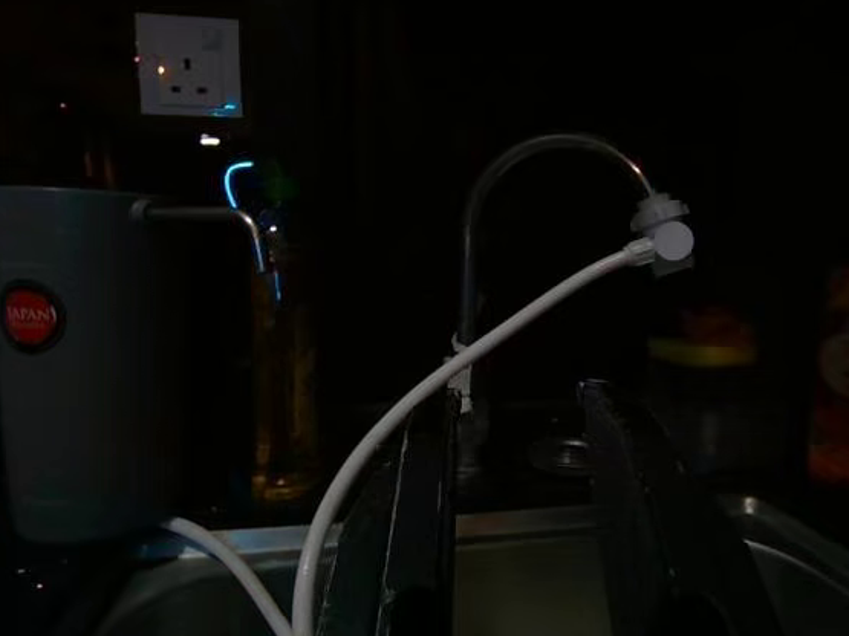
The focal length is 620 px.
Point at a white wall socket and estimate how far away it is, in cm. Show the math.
Pixel: (187, 54)
Endpoints: (138, 64), (239, 64)
Size in pixels = 239 - 138 = 101 px
True size: about 8.2 cm
Depth = focal length * true size / size in pixels = 620 * 8.2 / 101 = 50.3 cm
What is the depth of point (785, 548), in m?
0.50
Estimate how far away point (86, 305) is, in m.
0.41
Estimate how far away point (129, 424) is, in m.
0.43
